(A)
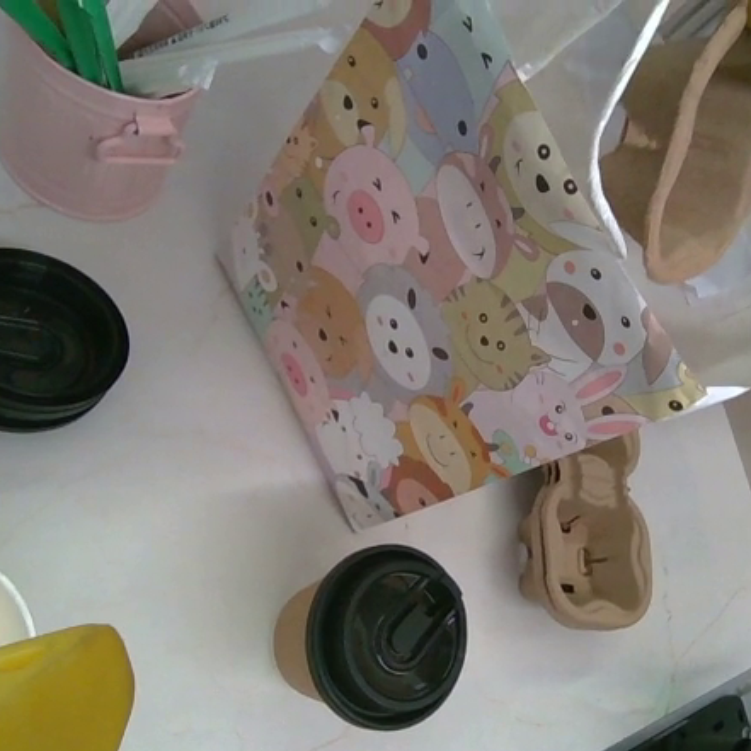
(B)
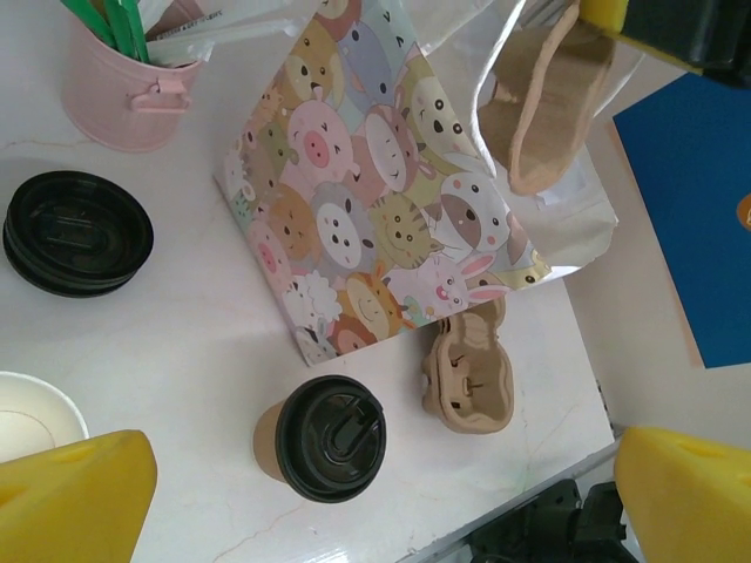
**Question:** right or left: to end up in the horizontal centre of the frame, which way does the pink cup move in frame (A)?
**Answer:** Right

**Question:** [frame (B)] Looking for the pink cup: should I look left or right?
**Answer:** Left

